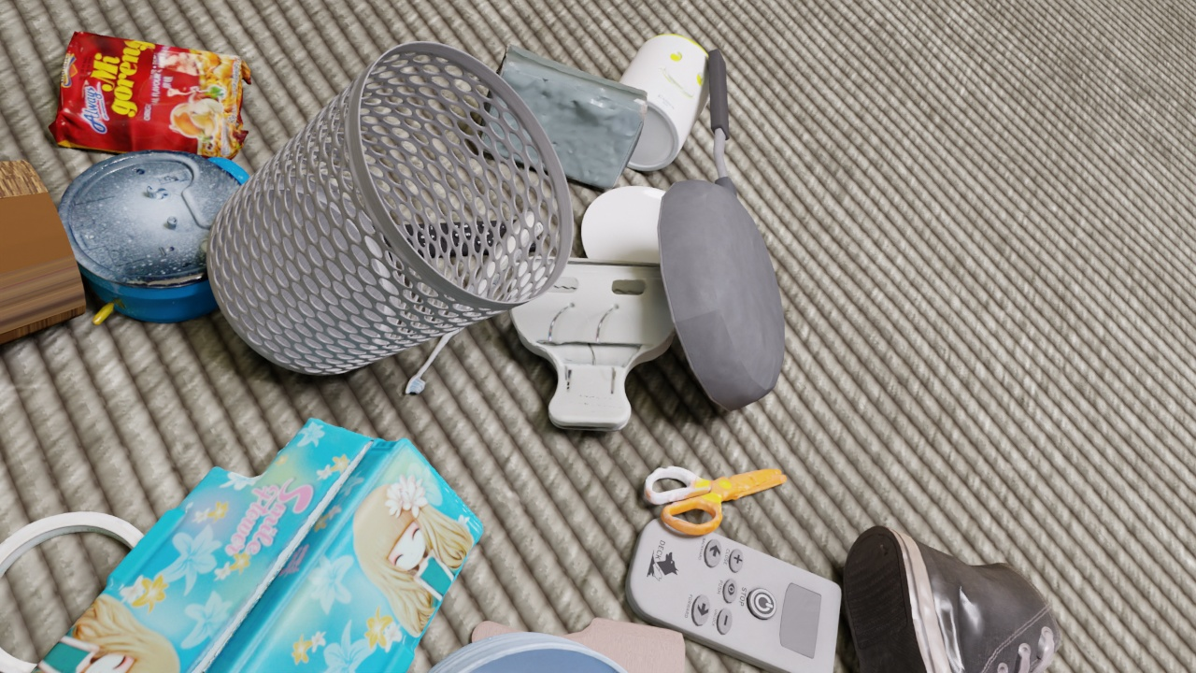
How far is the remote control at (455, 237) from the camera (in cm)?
68.6
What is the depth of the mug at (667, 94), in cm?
79.4
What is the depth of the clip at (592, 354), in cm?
62.3
